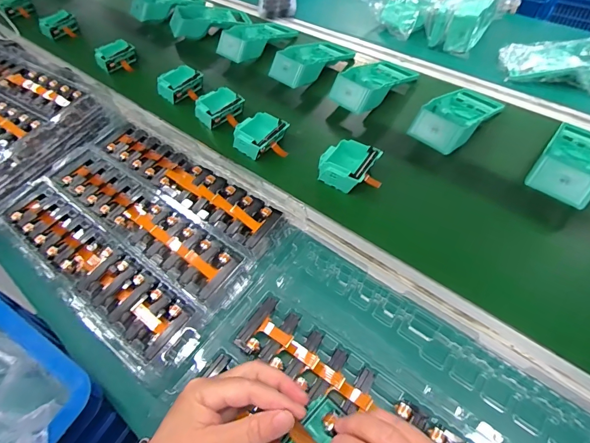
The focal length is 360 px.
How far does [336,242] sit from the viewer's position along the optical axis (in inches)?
19.50

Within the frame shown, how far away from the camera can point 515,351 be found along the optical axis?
16.00 inches

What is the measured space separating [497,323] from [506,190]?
0.21 m

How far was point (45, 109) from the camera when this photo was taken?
1.922 feet

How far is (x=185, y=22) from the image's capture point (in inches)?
32.78

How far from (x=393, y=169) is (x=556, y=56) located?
40.2 cm

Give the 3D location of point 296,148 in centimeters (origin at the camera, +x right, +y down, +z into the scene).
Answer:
(0.2, -12.7, 62.3)

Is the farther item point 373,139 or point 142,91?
point 142,91

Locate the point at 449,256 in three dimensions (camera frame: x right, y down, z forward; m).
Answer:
(0.227, 0.051, 0.535)

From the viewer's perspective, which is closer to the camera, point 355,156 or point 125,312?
point 125,312

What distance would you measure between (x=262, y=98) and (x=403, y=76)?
10.98 inches

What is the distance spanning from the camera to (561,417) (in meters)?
0.36

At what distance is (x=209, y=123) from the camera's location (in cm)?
66.2

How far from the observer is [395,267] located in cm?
48.0

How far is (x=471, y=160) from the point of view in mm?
579

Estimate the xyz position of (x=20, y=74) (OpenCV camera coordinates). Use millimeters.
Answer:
(-503, -270, 644)

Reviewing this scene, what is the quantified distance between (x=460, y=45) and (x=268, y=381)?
759 mm

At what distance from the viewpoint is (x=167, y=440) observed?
0.838ft

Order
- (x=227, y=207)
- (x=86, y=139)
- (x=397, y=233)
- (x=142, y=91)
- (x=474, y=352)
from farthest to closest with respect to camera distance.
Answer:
(x=142, y=91) > (x=86, y=139) > (x=397, y=233) > (x=227, y=207) > (x=474, y=352)

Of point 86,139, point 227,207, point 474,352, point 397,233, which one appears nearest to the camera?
point 474,352

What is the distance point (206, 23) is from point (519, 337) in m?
0.88

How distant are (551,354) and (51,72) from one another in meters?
0.89

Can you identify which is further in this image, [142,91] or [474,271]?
[142,91]
